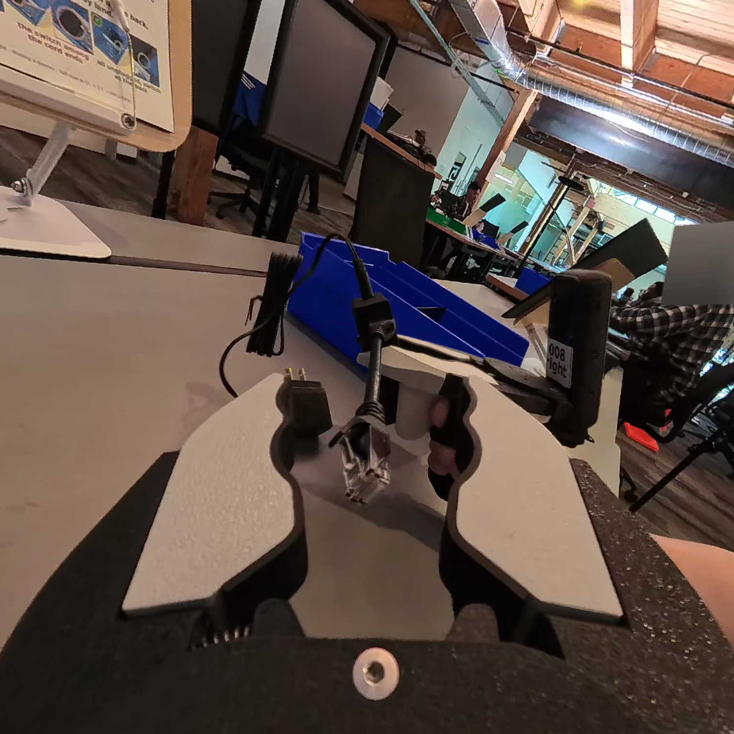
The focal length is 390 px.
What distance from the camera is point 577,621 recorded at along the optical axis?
5.5cm

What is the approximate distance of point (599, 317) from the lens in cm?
25.4

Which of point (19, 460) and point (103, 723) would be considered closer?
point (103, 723)

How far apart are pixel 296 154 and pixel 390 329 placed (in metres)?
0.903

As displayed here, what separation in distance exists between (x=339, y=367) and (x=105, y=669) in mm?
416

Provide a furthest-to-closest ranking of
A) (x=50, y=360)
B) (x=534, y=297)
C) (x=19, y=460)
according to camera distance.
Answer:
(x=534, y=297) → (x=50, y=360) → (x=19, y=460)

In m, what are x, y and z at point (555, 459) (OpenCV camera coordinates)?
(0.045, 0.022, 0.088)

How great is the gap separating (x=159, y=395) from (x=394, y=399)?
17.7 centimetres

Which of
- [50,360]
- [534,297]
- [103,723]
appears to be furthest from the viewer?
[534,297]

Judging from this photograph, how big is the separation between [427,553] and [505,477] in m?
0.217

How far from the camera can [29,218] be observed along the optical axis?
0.443m

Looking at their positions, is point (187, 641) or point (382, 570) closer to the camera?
point (187, 641)

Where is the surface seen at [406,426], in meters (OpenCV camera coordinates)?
(0.028, 0.042, 0.258)

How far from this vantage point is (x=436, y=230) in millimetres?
4531

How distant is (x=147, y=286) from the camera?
434 millimetres

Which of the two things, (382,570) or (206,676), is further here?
(382,570)

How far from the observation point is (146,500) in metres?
0.078

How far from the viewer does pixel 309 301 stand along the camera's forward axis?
0.517 meters

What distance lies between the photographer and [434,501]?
32.5cm

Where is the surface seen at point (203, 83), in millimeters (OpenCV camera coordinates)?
(-389, -676, 1026)

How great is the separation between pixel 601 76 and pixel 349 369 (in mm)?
6681

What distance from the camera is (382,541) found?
0.857 ft

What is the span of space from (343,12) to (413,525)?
1.051 metres
